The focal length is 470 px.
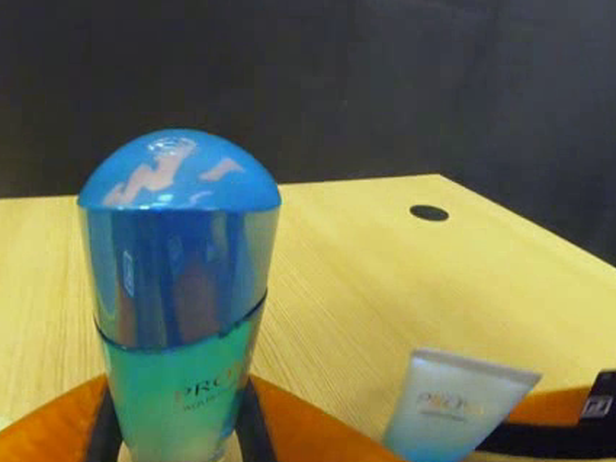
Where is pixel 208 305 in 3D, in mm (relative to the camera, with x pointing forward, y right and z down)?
(88, -19, 17)

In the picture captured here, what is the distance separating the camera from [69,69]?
1.500 feet

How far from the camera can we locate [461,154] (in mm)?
835

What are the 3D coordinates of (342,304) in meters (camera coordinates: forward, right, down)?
(0.403, 0.032, 0.072)

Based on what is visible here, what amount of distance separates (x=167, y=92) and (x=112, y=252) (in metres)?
0.515

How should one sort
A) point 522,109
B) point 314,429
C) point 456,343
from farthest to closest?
point 522,109, point 456,343, point 314,429

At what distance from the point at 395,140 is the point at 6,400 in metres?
0.669

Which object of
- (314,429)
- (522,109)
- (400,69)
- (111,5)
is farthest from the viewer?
(522,109)

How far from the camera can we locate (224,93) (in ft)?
1.858

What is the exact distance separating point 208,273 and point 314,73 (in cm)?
57.5

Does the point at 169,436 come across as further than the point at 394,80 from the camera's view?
No

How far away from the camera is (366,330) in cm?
37.0

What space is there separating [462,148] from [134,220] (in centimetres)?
83.6

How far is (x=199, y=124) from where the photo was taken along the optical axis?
0.577m

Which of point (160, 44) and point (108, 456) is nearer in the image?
point (108, 456)

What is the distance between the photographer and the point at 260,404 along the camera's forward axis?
0.131 m

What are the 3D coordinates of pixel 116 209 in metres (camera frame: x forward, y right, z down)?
(0.073, -0.032, -0.004)

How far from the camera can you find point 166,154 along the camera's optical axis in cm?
8.1

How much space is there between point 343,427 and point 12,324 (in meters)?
0.312

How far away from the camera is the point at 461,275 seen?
468 millimetres

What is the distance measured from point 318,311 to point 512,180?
705 millimetres

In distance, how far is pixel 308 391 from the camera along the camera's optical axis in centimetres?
29.7

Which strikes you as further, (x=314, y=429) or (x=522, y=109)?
(x=522, y=109)
